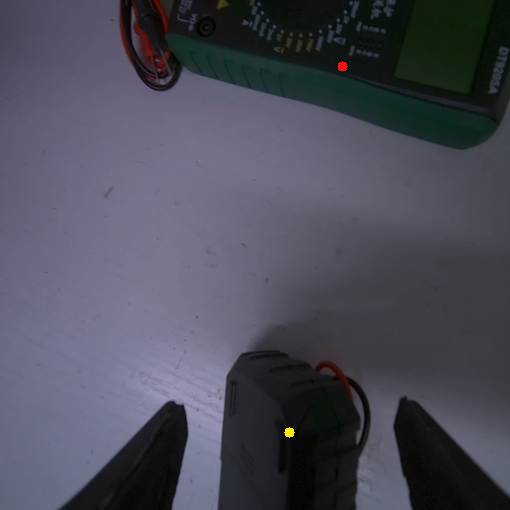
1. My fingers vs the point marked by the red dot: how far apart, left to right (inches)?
right: 0.9 in
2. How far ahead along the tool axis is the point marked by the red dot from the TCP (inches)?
about 3.6 in
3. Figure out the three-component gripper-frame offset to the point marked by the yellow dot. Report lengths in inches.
left: 0.0 in; down: 0.0 in; back: 0.2 in
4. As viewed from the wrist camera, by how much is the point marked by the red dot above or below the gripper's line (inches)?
up: 4.0 in
